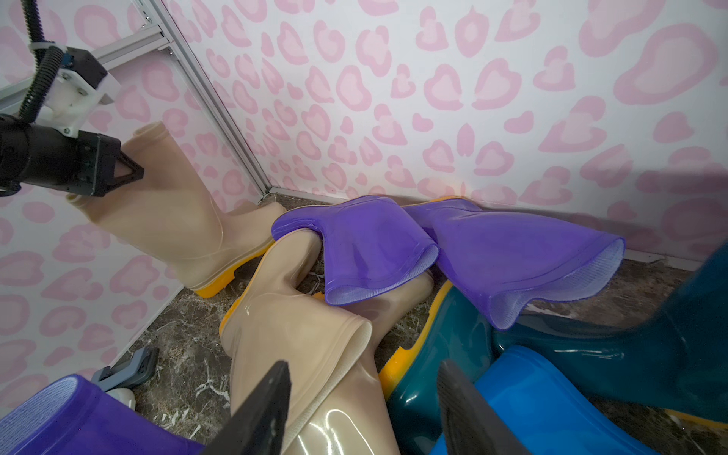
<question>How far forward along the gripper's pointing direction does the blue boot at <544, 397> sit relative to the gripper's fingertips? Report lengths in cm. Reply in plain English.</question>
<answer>Moving straight along its axis, the tool tip reaches the level of the blue boot at <544, 397> after 8.9 cm.</answer>
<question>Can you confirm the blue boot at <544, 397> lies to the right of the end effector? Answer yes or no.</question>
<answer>Yes.</answer>
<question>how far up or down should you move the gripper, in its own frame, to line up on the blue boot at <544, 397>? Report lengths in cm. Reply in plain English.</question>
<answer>The up/down offset of the blue boot at <544, 397> from the tool axis, in the gripper's own frame, is 15.6 cm down.</answer>
